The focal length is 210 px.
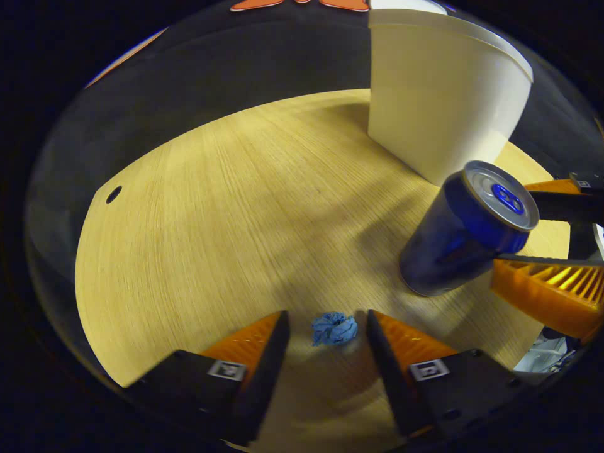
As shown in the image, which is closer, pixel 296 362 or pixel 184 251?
pixel 296 362

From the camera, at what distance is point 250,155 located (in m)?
0.298

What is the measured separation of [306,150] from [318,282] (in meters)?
0.224

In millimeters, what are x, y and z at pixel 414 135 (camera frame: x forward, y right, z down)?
(206, 141, -136)

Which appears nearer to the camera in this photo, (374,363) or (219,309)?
(374,363)

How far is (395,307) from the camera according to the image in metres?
0.145

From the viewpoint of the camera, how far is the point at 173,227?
22.6cm

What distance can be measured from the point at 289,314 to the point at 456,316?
154 mm

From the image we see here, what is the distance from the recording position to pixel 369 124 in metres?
0.281

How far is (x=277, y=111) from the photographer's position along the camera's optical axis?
409 millimetres

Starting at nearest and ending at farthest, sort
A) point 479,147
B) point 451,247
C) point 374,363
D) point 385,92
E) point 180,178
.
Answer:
point 451,247 → point 374,363 → point 479,147 → point 385,92 → point 180,178

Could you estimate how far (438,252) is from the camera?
10.7 centimetres

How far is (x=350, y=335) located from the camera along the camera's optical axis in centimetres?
12.7

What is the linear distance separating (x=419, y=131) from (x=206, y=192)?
0.296m

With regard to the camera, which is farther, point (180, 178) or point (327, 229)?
point (180, 178)

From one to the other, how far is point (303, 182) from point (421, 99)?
0.190 meters

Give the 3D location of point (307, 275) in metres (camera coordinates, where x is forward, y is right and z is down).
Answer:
(0.173, 0.004, 0.049)

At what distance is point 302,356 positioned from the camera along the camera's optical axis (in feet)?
0.424

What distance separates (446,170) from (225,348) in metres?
0.294

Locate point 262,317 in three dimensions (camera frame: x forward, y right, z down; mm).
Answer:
(153, -36, 87)

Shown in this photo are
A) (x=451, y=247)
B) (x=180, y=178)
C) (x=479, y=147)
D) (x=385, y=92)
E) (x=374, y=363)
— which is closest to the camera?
(x=451, y=247)

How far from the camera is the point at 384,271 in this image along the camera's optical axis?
0.167 meters

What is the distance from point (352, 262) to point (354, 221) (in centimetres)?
5.2
